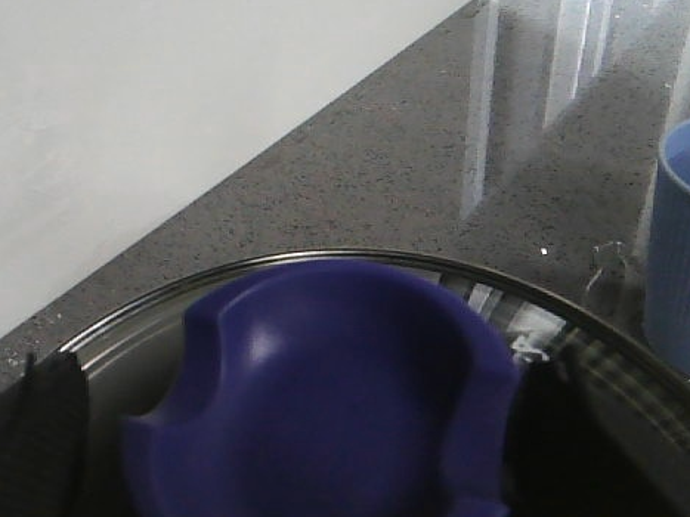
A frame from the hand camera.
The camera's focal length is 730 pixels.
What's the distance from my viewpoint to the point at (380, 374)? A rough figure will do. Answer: about 125 mm
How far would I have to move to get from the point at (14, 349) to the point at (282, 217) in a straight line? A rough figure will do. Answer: about 176 mm
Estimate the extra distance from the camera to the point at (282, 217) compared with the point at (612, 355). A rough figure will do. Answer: about 290 mm
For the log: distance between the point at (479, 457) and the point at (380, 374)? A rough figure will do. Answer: about 24 mm
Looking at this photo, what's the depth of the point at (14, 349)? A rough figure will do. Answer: about 386 mm
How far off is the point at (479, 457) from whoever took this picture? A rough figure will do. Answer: about 107 mm
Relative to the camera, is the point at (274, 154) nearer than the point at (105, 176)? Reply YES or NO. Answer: NO
